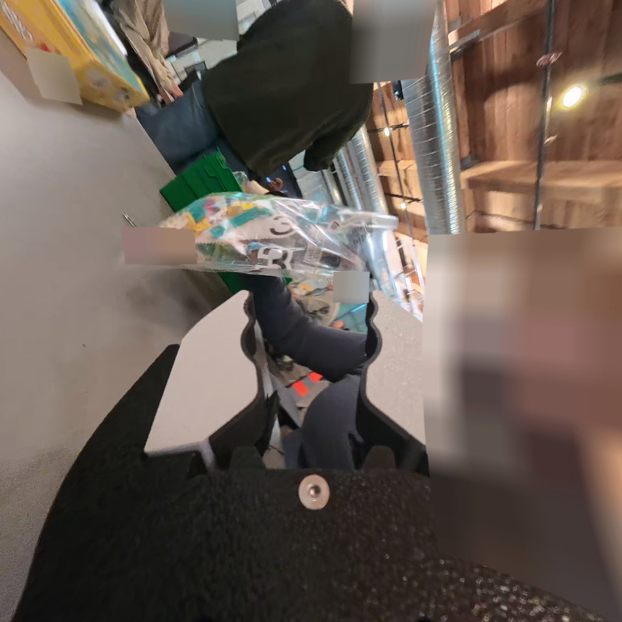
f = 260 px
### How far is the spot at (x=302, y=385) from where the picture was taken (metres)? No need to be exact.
roughly 1.9 m

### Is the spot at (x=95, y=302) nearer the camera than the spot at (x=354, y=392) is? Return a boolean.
true

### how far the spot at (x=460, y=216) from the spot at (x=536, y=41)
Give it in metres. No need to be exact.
roughly 1.4 m

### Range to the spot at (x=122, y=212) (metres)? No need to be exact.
roughly 0.3 m

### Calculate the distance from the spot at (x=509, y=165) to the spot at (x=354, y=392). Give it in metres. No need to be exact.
roughly 3.5 m

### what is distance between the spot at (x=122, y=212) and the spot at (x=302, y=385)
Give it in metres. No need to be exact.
roughly 1.7 m

